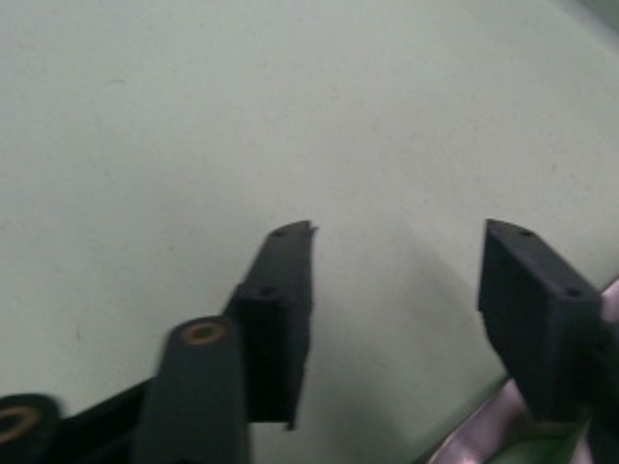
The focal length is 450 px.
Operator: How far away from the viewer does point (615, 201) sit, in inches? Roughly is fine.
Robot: It's 5 in away.
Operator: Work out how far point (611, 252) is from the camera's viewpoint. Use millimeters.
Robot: Approximately 126 mm.
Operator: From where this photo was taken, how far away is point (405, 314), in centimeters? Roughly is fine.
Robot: I'd estimate 14 cm.
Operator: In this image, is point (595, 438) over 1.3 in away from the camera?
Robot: Yes
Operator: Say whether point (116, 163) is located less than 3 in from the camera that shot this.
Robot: No
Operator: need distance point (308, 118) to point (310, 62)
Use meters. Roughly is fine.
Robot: Best guess: 0.02 m.
